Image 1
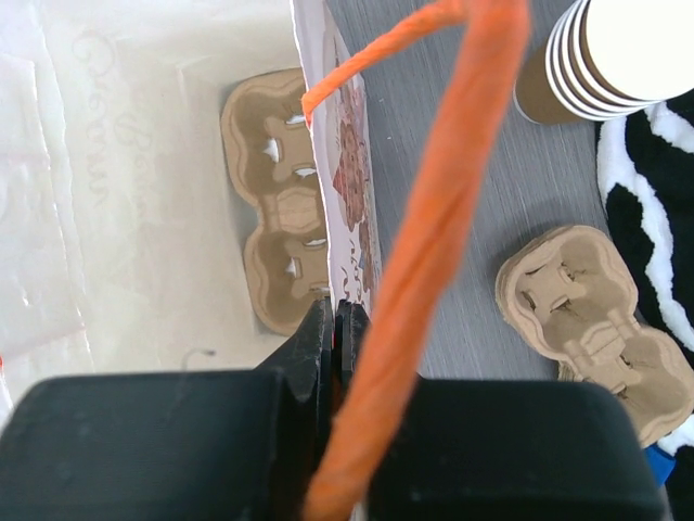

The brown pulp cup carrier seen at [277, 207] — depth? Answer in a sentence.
It's about 34.9 centimetres away.

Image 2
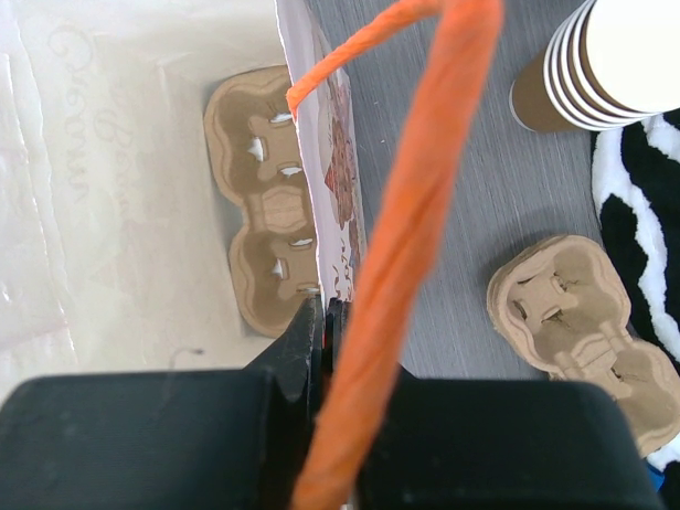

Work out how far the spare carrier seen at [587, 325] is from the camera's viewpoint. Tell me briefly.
37.9 centimetres.

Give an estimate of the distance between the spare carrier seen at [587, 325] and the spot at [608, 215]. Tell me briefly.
Approximately 10.4 centimetres.

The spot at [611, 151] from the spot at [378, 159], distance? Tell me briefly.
Best guess: 21.3 centimetres.

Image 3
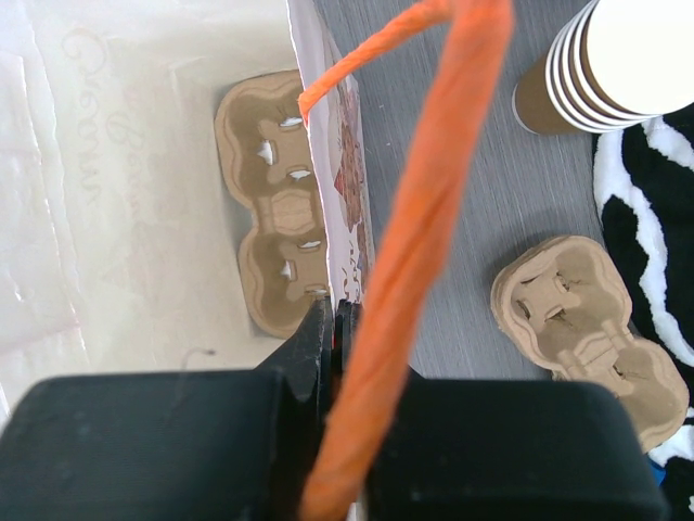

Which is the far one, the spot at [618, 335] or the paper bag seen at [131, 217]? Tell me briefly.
Probably the spot at [618, 335].

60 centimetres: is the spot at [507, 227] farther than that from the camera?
nope

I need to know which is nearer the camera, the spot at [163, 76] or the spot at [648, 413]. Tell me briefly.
Looks like the spot at [163, 76].

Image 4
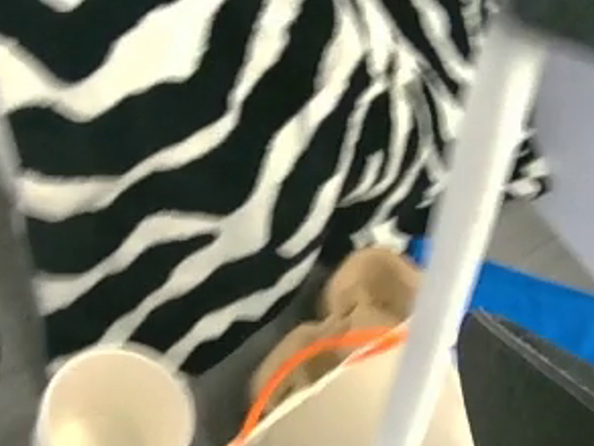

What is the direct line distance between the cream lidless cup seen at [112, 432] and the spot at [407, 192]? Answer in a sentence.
The distance is about 38.3 centimetres.

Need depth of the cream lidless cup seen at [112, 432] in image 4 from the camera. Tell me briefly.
44.9 centimetres, roughly.

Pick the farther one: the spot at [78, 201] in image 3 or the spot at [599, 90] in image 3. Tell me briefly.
Farther: the spot at [599, 90] in image 3

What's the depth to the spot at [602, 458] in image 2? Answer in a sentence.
That's 3.1 centimetres.

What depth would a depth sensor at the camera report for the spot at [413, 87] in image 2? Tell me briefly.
Maybe 39.1 centimetres.

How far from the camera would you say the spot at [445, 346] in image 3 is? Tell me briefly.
Roughly 42.5 centimetres.

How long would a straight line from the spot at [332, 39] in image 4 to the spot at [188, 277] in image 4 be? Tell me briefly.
About 21.5 centimetres apart.

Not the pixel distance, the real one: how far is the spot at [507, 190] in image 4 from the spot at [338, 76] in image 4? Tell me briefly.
36.8 centimetres or so.

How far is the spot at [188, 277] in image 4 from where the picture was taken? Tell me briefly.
59.7 centimetres, roughly.

